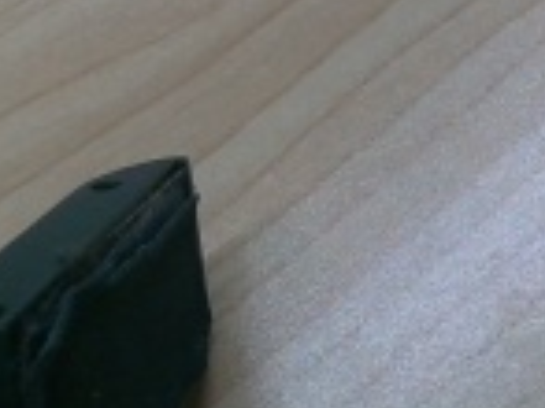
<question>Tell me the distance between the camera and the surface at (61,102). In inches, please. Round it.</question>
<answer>5</answer>
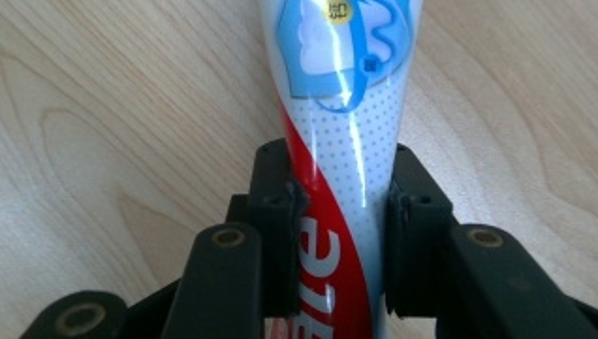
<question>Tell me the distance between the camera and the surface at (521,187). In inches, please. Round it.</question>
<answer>6</answer>
